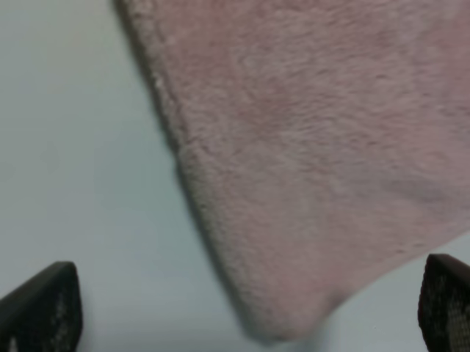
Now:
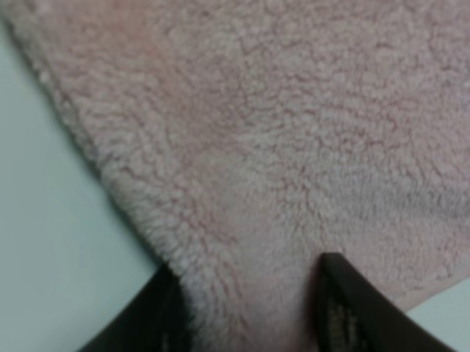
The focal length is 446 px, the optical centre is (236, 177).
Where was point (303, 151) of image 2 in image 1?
[324, 145]
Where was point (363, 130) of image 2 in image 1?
[366, 133]
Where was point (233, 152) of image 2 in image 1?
[278, 143]
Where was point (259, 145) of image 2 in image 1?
[294, 139]
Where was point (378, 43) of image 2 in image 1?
[379, 75]
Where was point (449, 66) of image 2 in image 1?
[427, 93]
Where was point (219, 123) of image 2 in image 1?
[270, 122]
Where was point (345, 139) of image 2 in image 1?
[353, 139]
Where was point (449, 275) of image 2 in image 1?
[423, 244]
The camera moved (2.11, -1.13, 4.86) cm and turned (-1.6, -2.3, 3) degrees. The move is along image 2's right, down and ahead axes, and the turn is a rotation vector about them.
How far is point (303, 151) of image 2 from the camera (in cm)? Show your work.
Match in image 1: (324, 145)
Lens distortion: small
With the camera's turn undone = (324, 145) rotated by (1.6, 2.3, -3) degrees = (341, 127)
Parallax in x = 341 - 303 = 38 px
Pixels from centre = 341 - 236 = 105 px
Depth = (focal length * move right - pixels from centre * move ahead) / parallax = (446 * 2.11 - 105 * 4.86) / 38 = (941.06 - 510.3) / 38 = 430.76 / 38 = 11.3 cm
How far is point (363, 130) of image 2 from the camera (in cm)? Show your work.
Match in image 1: (366, 133)
Lens distortion: small
With the camera's turn undone = (366, 133) rotated by (1.6, 2.3, -3) degrees = (383, 112)
Parallax in x = 383 - 363 = 20 px
Pixels from centre = 383 - 236 = 147 px
Depth = (focal length * move right - pixels from centre * move ahead) / parallax = (446 * 2.11 - 147 * 4.86) / 20 = (941.06 - 714.42) / 20 = 226.64 / 20 = 11.3 cm
